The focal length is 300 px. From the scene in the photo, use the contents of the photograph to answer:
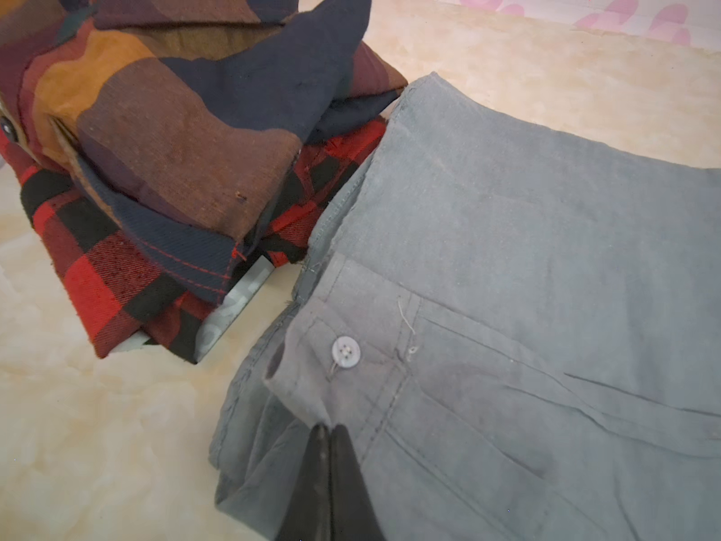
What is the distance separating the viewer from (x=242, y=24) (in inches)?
6.81

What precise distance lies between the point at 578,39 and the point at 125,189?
0.481 meters

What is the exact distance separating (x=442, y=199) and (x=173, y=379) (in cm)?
19.7

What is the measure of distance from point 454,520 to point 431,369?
58mm

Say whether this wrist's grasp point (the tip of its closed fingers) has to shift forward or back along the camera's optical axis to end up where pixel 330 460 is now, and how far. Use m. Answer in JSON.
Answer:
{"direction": "back", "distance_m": 0.017}

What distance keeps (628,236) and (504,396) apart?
0.517ft

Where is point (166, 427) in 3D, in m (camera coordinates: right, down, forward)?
(-0.103, 0.078, 0.149)

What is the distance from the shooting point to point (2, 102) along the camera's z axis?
13.2 centimetres

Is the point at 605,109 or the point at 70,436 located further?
the point at 605,109

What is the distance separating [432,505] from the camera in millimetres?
132

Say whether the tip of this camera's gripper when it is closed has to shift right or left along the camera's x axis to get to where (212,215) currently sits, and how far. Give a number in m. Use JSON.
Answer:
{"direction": "left", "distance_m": 0.047}

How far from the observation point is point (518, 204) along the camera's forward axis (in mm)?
231

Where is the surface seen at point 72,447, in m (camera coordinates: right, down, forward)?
(-0.148, 0.085, 0.139)

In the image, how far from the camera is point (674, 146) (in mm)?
301

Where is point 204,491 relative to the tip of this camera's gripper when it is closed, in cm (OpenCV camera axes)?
(-6.5, 5.1, 4.7)

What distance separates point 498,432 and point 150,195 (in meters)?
0.183

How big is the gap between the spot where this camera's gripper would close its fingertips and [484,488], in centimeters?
9.0

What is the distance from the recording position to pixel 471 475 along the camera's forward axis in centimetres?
14.1

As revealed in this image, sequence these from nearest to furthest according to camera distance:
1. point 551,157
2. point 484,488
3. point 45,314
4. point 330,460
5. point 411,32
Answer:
point 330,460 → point 484,488 → point 45,314 → point 551,157 → point 411,32

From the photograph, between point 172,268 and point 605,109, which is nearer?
point 172,268

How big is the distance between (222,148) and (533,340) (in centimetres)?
18.6

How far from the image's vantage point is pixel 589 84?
336 mm

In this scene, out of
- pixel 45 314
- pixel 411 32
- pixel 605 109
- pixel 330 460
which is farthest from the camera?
pixel 411 32

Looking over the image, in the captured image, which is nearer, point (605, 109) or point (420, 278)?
point (420, 278)

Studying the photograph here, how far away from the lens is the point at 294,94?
13.4 centimetres

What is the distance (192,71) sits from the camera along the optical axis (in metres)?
0.142

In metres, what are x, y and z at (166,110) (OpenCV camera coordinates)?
(-0.084, -0.065, 0.121)
